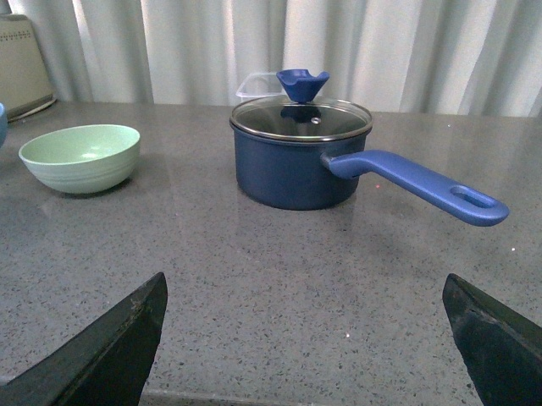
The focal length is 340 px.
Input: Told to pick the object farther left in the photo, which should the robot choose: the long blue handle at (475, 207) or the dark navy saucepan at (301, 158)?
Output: the dark navy saucepan
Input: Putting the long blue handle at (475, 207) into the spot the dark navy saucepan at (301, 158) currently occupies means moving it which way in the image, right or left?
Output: left
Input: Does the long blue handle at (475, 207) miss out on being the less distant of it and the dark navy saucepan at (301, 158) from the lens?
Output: no
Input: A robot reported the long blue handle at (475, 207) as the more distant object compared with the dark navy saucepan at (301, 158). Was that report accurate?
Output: no
